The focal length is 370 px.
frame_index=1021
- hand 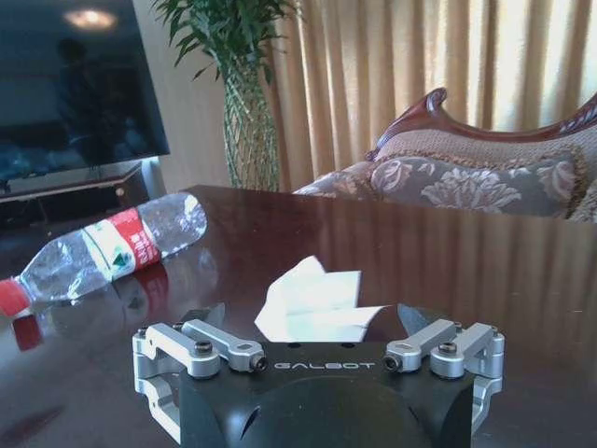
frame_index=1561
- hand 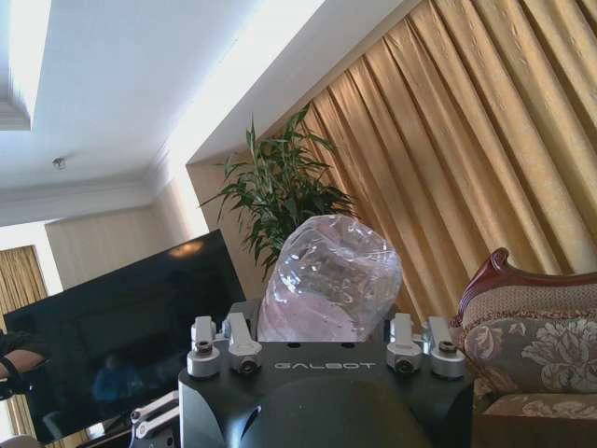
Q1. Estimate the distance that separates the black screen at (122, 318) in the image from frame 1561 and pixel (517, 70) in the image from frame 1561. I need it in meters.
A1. approx 2.68 metres

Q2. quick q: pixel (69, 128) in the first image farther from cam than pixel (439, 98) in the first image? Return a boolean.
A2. True

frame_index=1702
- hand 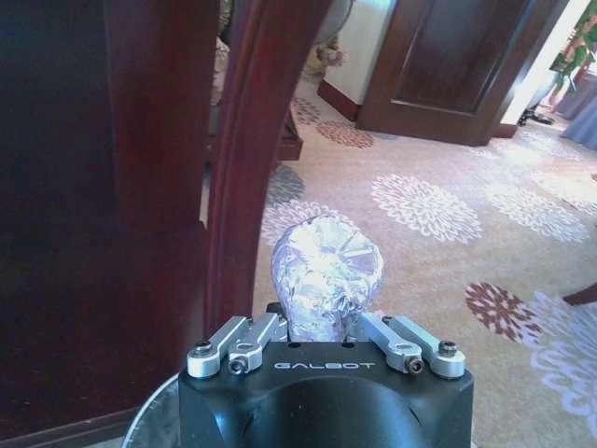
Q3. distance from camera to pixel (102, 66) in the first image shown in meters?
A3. I'd say 2.01 metres.

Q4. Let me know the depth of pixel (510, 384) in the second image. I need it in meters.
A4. The camera is 1.35 metres from pixel (510, 384) in the second image.

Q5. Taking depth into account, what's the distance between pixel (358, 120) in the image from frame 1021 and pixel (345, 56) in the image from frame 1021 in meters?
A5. Around 0.40 metres, point to point.

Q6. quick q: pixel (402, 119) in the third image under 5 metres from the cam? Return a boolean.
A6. True

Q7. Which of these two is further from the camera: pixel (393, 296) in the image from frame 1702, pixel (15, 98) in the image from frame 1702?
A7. Pixel (393, 296) in the image from frame 1702 is the farther one.

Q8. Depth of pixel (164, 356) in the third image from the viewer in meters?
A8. The depth is 0.61 metres.

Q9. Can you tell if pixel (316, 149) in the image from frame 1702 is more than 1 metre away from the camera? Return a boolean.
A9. True

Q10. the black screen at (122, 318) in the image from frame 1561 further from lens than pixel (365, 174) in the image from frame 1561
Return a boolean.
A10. False

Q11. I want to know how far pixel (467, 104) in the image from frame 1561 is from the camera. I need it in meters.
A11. I'd estimate 2.08 metres.

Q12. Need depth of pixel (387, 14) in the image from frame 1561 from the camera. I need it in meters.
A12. It's about 2.07 metres away.

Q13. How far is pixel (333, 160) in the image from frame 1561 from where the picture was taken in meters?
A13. Roughly 2.83 metres from the viewpoint.

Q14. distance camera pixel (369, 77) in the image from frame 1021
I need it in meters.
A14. About 2.21 metres.

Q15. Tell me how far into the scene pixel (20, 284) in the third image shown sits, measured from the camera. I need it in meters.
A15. Looks like 0.65 metres.

